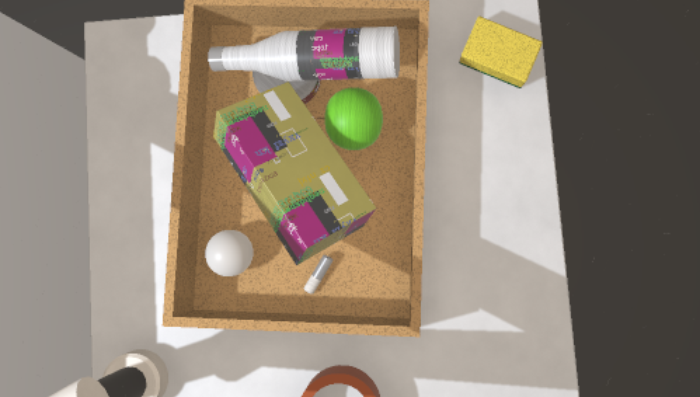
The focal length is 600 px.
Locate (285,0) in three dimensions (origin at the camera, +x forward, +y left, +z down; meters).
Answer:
(0.734, 0.079, -0.242)

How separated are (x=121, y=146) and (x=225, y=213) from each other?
16.9 cm

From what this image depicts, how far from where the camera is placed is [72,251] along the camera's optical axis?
953 millimetres

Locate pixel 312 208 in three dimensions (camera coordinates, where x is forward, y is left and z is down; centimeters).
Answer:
(66.5, 4.2, 1.0)

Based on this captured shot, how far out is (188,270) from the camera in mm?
768

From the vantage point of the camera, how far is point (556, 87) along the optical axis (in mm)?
1547

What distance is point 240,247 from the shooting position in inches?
29.21

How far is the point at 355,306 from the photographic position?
2.544ft

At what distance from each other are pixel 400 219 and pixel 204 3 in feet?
1.192

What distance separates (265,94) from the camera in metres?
0.709

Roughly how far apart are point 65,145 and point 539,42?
71.7 cm

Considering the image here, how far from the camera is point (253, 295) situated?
2.580 ft

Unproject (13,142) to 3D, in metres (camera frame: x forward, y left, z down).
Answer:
(0.822, 0.449, -0.076)

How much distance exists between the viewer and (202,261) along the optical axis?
795 mm

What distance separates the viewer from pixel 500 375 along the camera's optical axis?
75.9 cm
